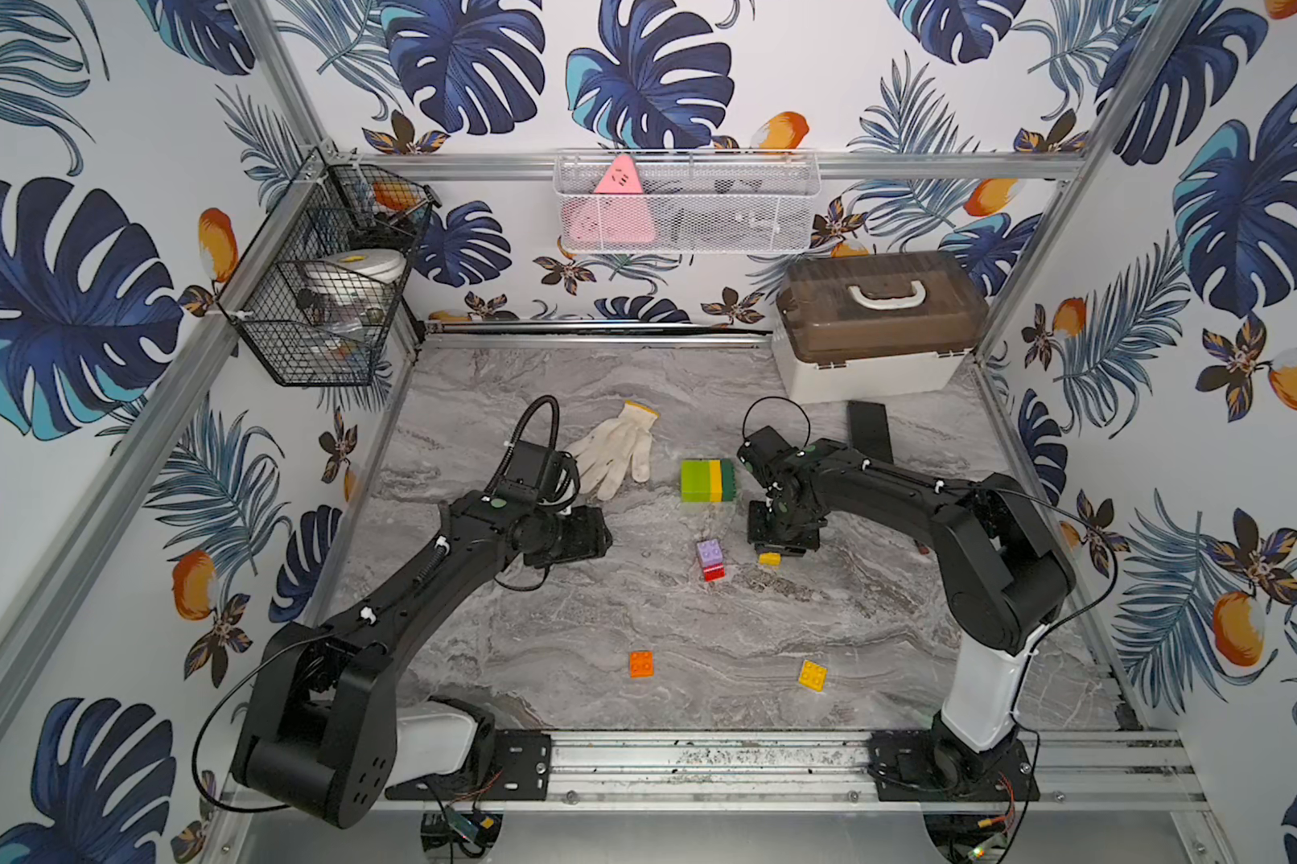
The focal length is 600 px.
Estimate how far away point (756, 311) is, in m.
1.263
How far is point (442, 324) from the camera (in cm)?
133.0
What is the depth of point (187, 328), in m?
0.695
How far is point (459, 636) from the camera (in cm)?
86.9
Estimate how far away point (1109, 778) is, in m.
0.770
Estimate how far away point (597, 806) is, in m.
0.737
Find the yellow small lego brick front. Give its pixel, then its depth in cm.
(813, 675), 82.9 cm
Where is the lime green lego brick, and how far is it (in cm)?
(694, 475), 99.6 cm
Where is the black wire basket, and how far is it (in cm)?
(319, 290), 82.2 cm
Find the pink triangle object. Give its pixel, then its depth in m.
(617, 215), 0.885 m
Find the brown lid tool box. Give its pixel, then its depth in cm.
(879, 322), 99.7 cm
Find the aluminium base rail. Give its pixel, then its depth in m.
(496, 772), 0.751 m
